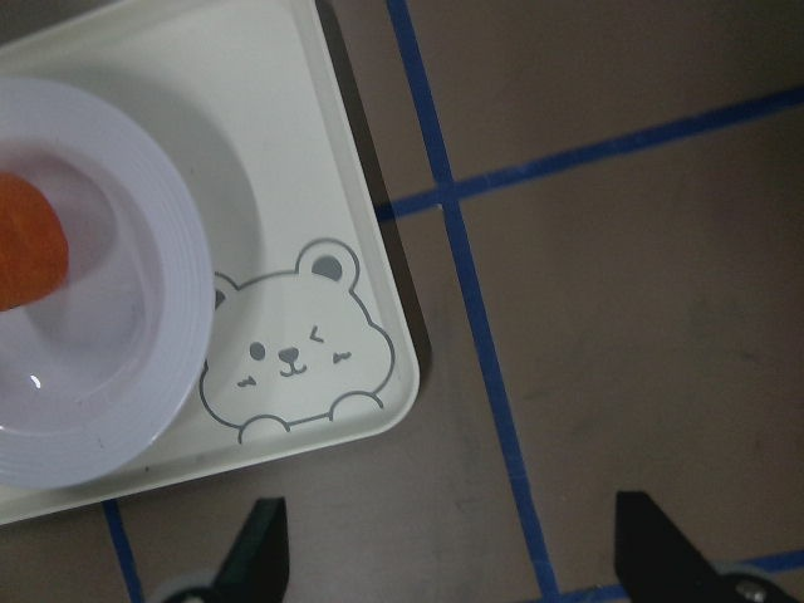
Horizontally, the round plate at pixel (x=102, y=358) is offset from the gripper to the left.
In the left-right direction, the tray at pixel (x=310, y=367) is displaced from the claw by 65 millimetres left.
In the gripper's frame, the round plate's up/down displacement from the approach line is 4 millimetres up.
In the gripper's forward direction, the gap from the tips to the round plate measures 182 millimetres.
